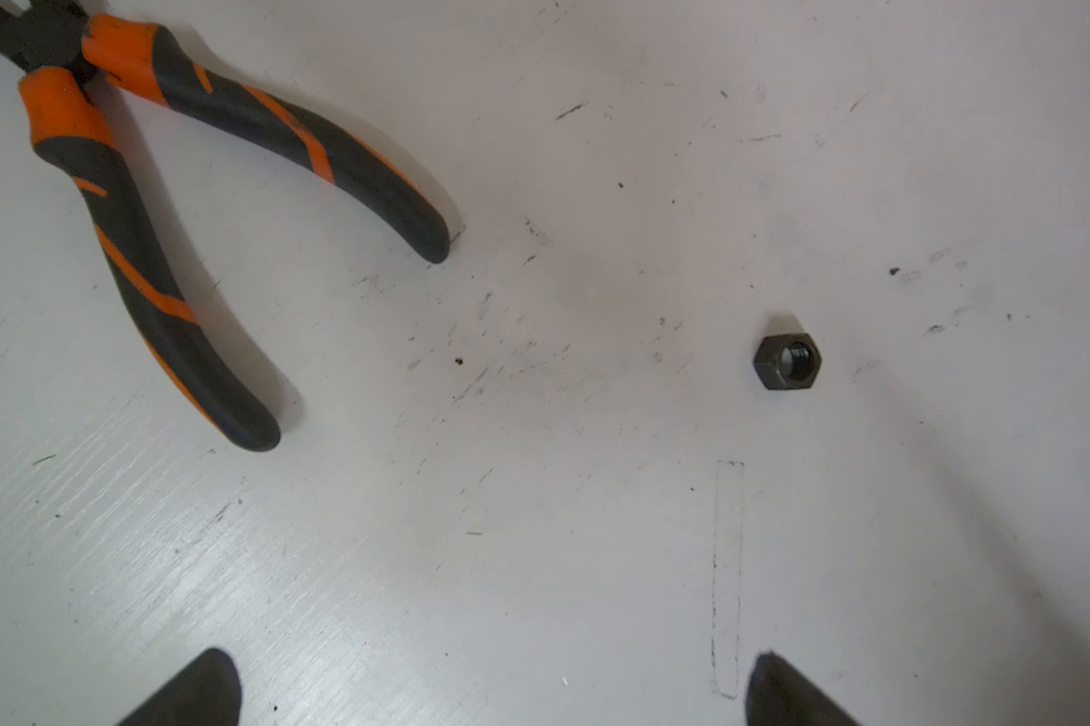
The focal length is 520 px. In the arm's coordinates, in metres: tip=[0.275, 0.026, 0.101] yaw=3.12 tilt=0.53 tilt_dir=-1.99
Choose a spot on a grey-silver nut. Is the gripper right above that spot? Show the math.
Grey-silver nut: pixel (785, 359)
Spot straight below the gripper: (431, 549)
Gap right in the picture: about 0.136 m
Gap up in the picture: about 0.064 m
Picture right, in the arm's axes = (cos(yaw), sin(yaw)) = (cos(3.12), sin(3.12)) = (-1.000, 0.022)
Picture up, in the arm's axes = (-sin(yaw), cos(yaw)) = (-0.022, -1.000)
Move = gap right * picture right + gap up * picture up = 0.136 * (-1.000, 0.022) + 0.064 * (-0.022, -1.000) = (-0.137, -0.061) m
New position = tip + move = (0.275, 0.026) + (-0.137, -0.061) = (0.138, -0.035) m
Distance to move = sqrt((-0.137)^2 + (-0.061)^2) = 0.150 m
Lined up (within 0.02 m)? 0.150 >= 0.02, so no
